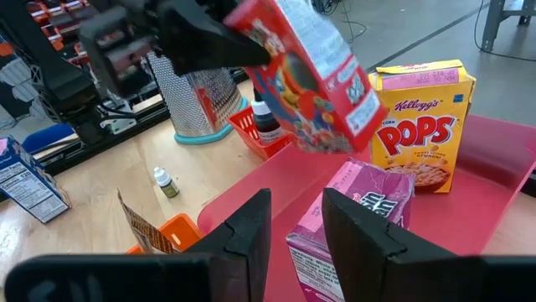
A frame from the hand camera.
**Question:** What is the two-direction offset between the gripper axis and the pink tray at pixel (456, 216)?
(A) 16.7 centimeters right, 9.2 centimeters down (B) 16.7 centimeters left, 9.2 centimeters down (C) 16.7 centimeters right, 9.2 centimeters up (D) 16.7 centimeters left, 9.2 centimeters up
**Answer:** A

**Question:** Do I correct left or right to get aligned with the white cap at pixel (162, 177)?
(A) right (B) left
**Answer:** B

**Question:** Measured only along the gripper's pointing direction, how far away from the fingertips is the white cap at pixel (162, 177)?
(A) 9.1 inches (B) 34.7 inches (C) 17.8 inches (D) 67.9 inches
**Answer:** A

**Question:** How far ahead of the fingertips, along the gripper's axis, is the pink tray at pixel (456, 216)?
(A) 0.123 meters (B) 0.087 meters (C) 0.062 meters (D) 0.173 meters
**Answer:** A

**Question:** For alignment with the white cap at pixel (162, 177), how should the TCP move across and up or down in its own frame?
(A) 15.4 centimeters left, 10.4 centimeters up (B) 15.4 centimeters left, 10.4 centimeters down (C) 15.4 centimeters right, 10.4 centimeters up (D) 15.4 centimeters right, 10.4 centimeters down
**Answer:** B

